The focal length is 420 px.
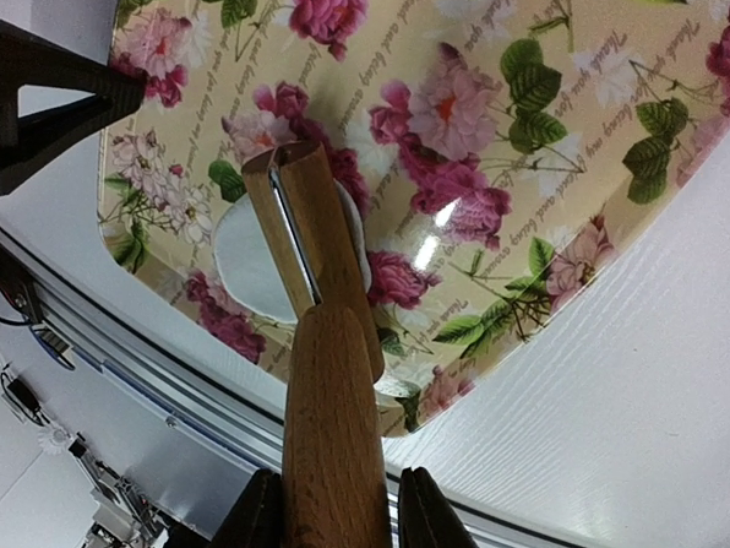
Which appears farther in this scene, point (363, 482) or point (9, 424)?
point (9, 424)

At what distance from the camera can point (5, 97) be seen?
10.5cm

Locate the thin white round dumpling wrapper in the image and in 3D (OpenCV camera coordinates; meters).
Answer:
[249, 267], at (-0.047, -0.002, 0.166)

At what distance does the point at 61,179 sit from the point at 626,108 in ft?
0.99

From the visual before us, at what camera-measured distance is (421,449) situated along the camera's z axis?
0.24 metres

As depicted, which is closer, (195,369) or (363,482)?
(363,482)

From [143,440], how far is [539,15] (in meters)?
0.53

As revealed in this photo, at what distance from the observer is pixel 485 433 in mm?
216

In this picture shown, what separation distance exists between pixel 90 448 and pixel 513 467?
28.91 inches

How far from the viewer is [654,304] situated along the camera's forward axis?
0.462ft

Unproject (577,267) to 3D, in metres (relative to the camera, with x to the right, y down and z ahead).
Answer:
(0.074, -0.002, 0.135)

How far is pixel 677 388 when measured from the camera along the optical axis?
15.7 cm

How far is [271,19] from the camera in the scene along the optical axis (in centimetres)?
12.5

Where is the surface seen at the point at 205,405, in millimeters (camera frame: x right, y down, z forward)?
(-121, 100, 295)

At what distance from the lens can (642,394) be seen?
0.17 m

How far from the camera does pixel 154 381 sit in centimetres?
31.0

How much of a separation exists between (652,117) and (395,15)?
0.280 ft

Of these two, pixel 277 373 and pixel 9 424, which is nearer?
pixel 277 373
